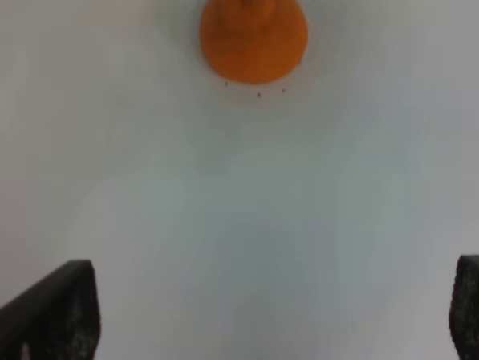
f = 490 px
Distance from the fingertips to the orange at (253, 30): 27 centimeters.
